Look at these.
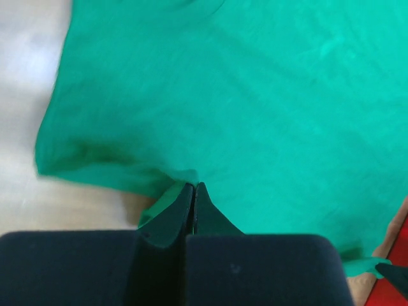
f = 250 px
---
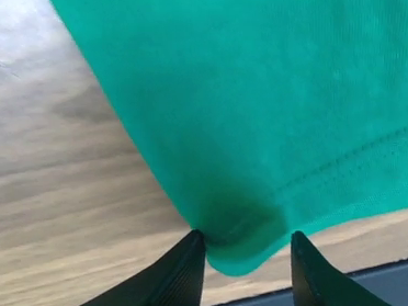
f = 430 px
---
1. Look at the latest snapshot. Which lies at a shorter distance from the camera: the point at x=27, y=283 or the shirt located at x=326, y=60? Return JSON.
{"estimate": "shirt located at x=326, y=60"}
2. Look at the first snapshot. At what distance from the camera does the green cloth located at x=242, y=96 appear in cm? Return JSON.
{"estimate_cm": 28.8}
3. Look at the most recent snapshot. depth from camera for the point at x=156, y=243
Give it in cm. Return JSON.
{"estimate_cm": 16.2}
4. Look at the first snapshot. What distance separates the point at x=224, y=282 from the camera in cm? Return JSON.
{"estimate_cm": 3.0}
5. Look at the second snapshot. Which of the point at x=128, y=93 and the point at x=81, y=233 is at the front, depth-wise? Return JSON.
{"estimate": "point at x=128, y=93"}
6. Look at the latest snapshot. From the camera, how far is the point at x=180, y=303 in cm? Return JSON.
{"estimate_cm": 10.1}
